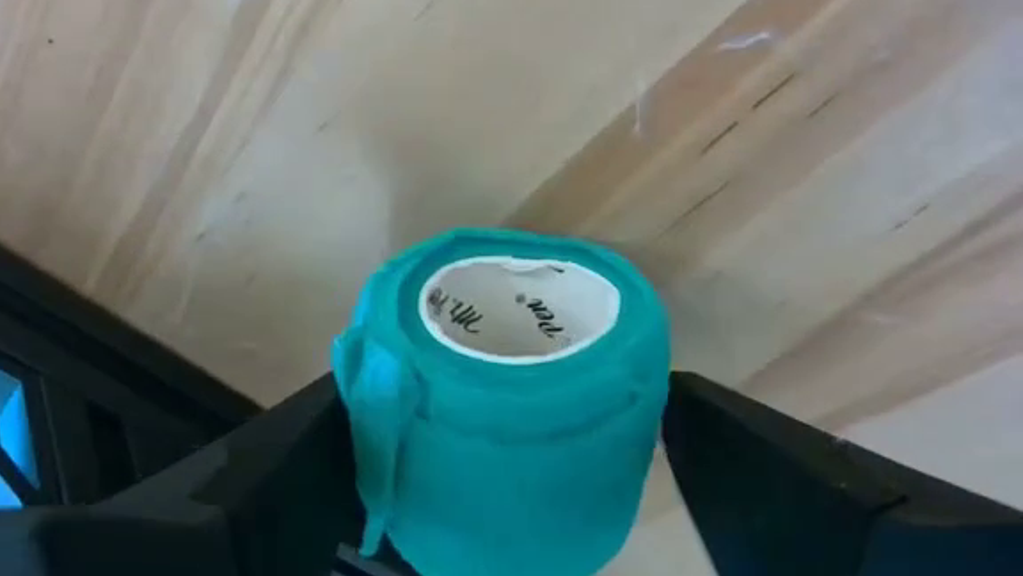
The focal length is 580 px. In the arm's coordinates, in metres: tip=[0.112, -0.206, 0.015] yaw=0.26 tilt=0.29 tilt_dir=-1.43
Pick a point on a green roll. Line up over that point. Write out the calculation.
Green roll: pixel (498, 408)
Where the gripper would land: (512, 392)
Gap right in the image ≈ -0.004 m
Gap up in the image ≈ 0.025 m (measured in the arm's xy plane; from this camera angle, the point appears below the landing spot)
Image right, in the arm's axes = (cos(yaw), sin(yaw)) = (cos(0.26), sin(0.26)) = (0.966, 0.257)
Image up, in the arm's axes = (-sin(yaw), cos(yaw)) = (-0.257, 0.966)
Move = gap right × image right + gap up × image up = -0.004 × (0.966, 0.257) + 0.025 × (-0.257, 0.966) = (-0.010, 0.023) m
Goal = tip + move = (0.112, -0.206) + (-0.010, 0.023) = (0.102, -0.183) m
Length of the move = √((-0.010)² + 0.023²) = 0.025 m
Lined up to begin with (within 0.02 m)? 0.025 ≥ 0.02, so no
